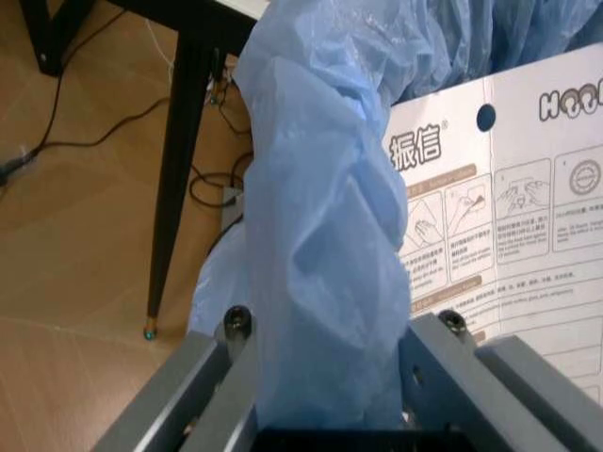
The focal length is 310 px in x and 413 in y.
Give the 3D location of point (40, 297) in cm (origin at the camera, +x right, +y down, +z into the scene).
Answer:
(-67.1, 12.3, 78.8)

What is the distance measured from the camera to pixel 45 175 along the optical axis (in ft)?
3.010

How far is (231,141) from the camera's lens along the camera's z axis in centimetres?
122.2

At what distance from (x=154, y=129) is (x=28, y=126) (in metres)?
0.364

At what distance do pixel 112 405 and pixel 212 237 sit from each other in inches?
17.31

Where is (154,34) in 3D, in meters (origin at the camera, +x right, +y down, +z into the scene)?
(-0.633, -0.647, 1.322)

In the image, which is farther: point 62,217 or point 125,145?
point 125,145

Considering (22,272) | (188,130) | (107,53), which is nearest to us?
(188,130)

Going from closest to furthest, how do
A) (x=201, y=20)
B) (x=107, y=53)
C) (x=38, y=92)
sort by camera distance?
(x=201, y=20)
(x=38, y=92)
(x=107, y=53)

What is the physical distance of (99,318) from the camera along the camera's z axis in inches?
32.04

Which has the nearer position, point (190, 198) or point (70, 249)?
point (70, 249)

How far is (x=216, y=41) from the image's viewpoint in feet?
1.105

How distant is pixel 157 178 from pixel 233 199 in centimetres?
25.9

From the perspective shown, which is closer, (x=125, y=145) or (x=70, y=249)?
(x=70, y=249)

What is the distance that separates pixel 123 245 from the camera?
3.003 ft

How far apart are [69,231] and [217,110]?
62.8cm

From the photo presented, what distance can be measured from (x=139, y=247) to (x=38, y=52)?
0.613m

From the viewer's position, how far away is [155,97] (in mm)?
1184

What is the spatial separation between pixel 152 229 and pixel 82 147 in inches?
12.65

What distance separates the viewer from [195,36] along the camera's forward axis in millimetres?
338

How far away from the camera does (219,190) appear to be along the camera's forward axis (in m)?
1.108

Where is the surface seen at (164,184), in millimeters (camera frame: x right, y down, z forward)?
(-230, -61, 517)

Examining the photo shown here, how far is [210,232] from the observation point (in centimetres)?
103.0
